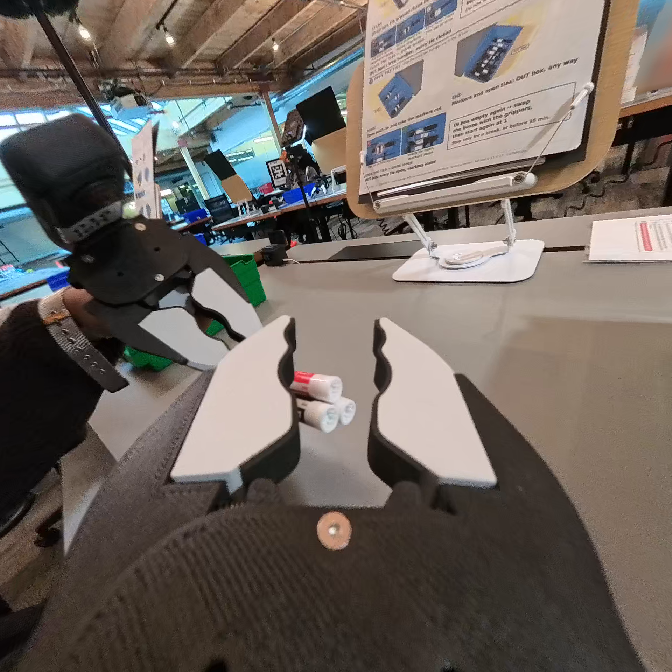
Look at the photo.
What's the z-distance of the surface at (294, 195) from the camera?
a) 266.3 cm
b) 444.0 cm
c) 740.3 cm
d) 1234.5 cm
a
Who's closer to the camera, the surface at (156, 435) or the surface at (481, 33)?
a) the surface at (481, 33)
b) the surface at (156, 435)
b
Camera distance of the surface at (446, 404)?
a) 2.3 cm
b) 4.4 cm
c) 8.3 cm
c
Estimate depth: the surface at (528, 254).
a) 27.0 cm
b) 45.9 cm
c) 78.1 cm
b
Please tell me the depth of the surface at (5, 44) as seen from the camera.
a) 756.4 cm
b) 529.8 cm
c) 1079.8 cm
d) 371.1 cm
d
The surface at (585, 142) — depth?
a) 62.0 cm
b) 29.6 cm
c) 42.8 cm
b
